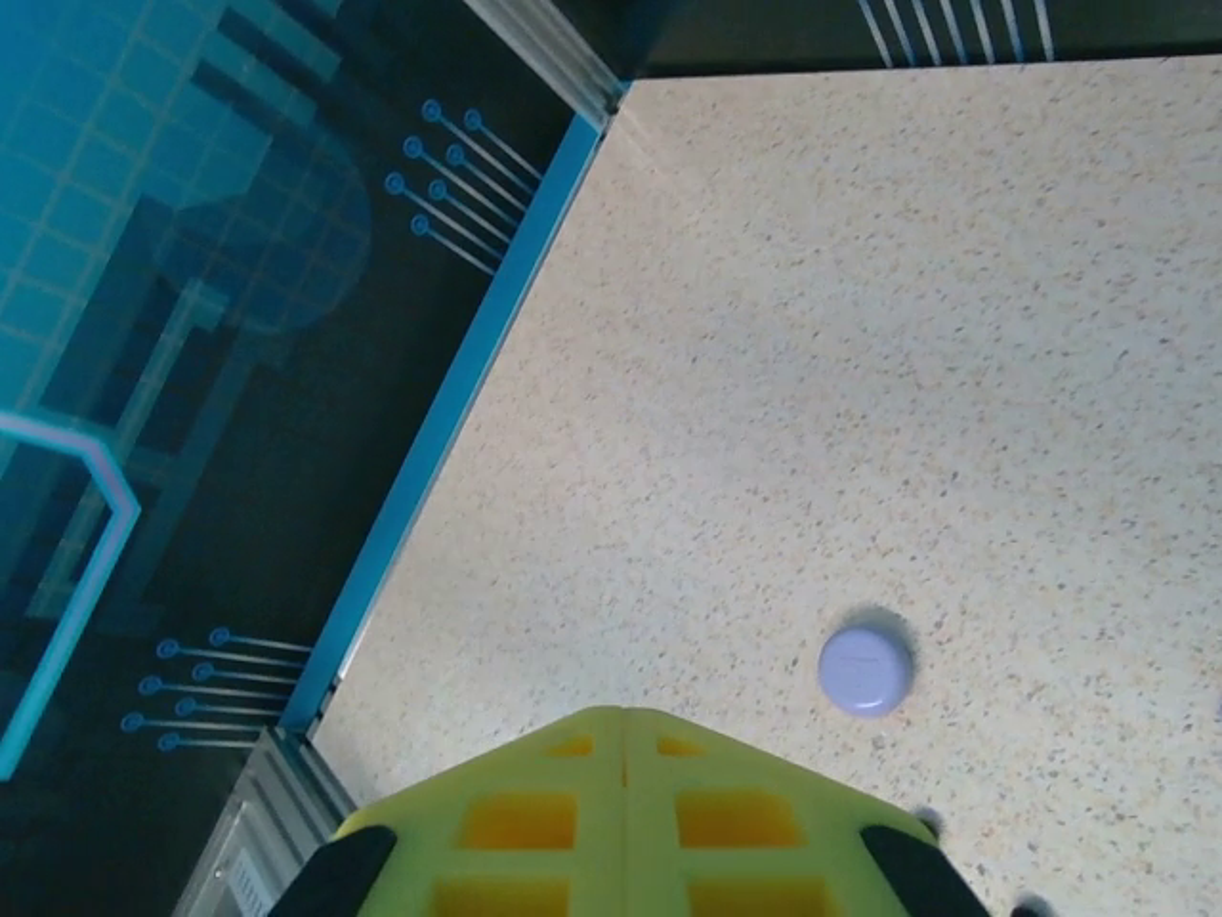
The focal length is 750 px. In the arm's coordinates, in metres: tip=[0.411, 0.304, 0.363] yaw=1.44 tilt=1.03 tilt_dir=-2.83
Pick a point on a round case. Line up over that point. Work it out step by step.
Round case: at (863, 669)
Where the gripper would land: (1054, 786)
Offset right in the picture ≈ -0.076 m
Offset up in the picture ≈ 0.060 m
Picture right, in the arm's axes = (cos(yaw), sin(yaw)) = (cos(1.44), sin(1.44)) = (0.130, 0.991)
Picture up, in the arm's axes = (-sin(yaw), cos(yaw)) = (-0.991, 0.130)
Move = offset right × picture right + offset up × picture up = -0.076 × (0.130, 0.991) + 0.060 × (-0.991, 0.130) = (-0.069, -0.068) m
New position = tip + move = (0.411, 0.304) + (-0.069, -0.068) = (0.342, 0.236) m
Length of the move = √((-0.069)² + (-0.068)²) = 0.097 m
Lined up before the move (within 0.02 m)? 0.097 ≥ 0.02, so no
